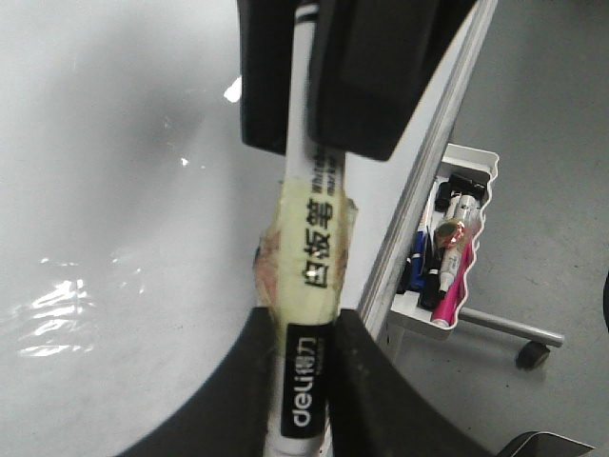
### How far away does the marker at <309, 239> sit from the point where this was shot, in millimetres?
109

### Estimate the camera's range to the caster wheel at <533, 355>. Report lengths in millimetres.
1041

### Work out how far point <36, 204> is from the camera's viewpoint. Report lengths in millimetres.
175

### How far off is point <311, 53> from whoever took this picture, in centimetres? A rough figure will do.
11

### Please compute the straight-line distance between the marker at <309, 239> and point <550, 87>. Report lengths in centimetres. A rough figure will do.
173

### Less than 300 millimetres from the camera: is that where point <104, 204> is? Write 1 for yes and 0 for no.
1

